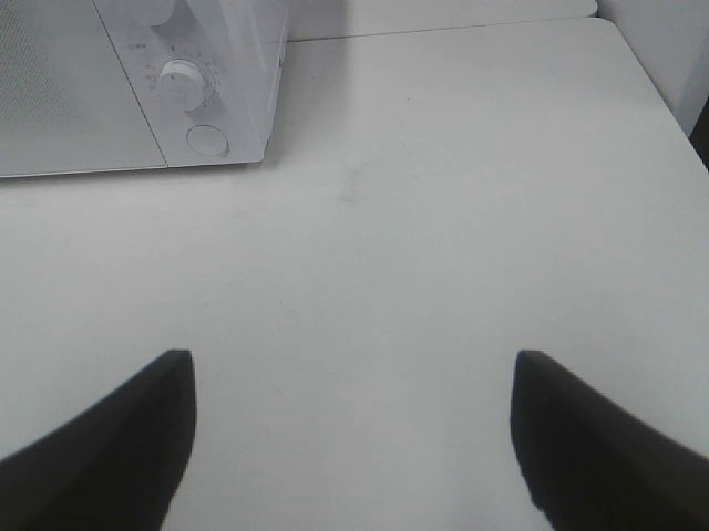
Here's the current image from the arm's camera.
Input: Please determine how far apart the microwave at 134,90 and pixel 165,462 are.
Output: 427 millimetres or so.
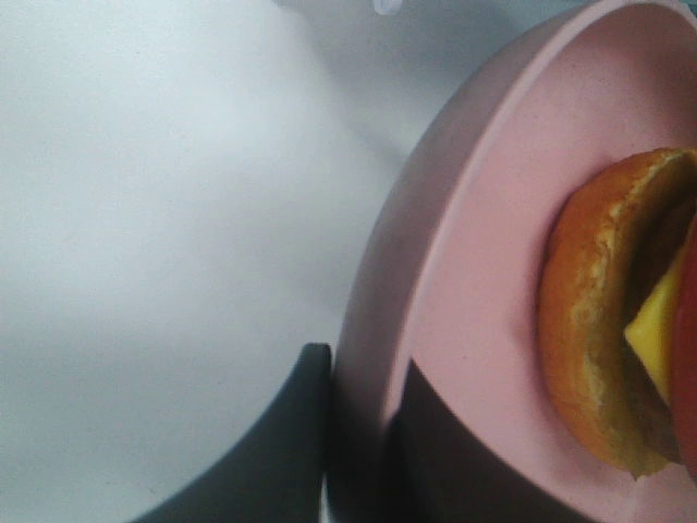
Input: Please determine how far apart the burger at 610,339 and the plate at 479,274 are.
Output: 39 millimetres or so.
